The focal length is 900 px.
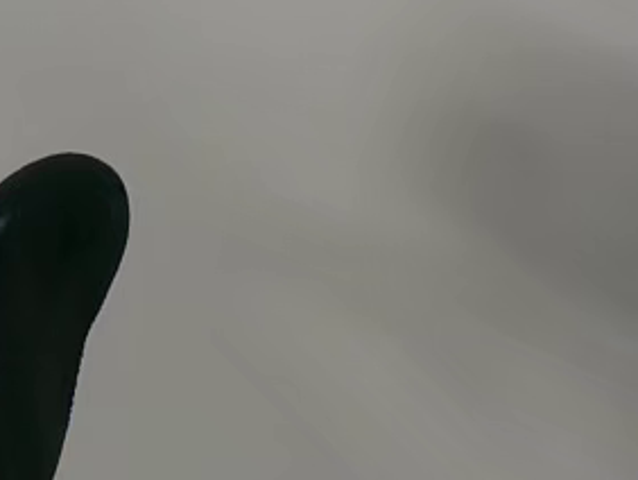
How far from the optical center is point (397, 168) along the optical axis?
16.4 centimetres

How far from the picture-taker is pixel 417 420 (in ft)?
0.443

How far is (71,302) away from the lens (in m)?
0.087

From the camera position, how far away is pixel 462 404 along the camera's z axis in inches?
5.28

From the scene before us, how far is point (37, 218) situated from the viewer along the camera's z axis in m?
0.083
